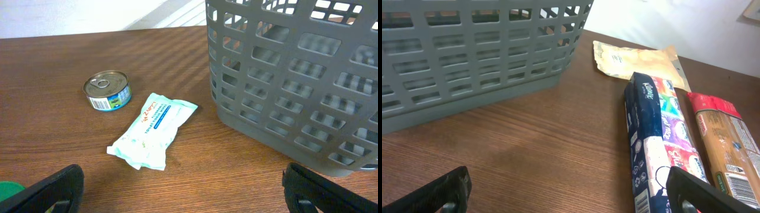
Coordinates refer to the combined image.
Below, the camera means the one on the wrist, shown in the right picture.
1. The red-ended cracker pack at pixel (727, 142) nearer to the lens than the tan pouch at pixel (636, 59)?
yes
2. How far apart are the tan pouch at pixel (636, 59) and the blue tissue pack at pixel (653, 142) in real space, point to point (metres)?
around 0.295 meters
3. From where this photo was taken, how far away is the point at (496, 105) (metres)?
around 0.299 meters
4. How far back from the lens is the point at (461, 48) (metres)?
around 0.198 meters
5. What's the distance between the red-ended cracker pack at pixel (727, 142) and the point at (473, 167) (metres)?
around 0.372 meters
